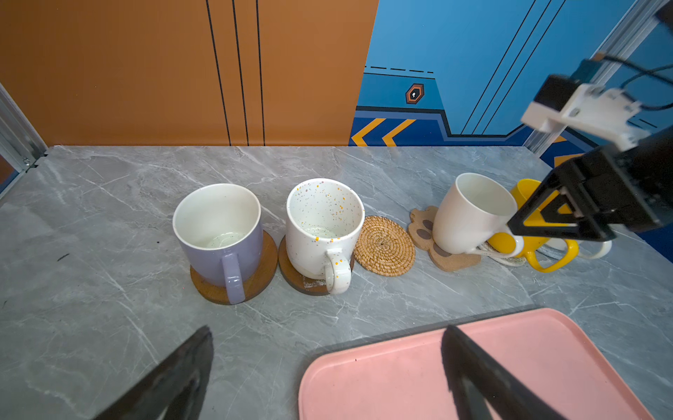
[request] How far away does the rattan coaster @ (384, 245) sit from the point where this was shot?
[reply] 37.2 cm, roughly.
[request] Is distance camera to the paw-shaped coaster @ (451, 259) smaller than 20 cm? (yes/no)
[reply] no
[request] Could you tell me how far apart the lilac cup @ (218, 233) and the paw-shaped coaster @ (451, 259) really are?
[reply] The distance is about 34.8 cm.
[request] Along the viewing direction, how far away is the lilac cup @ (218, 233)?
[reply] The camera is 31.3 cm from the lilac cup @ (218, 233).
[request] How long would a straight line from the spot at (248, 260) to the speckled cup @ (323, 224) be?
[reply] Roughly 12.2 cm.
[request] Can you measure the spot at (416, 209) to the rattan coaster @ (384, 245)?
[reply] Around 11.1 cm, point to point.
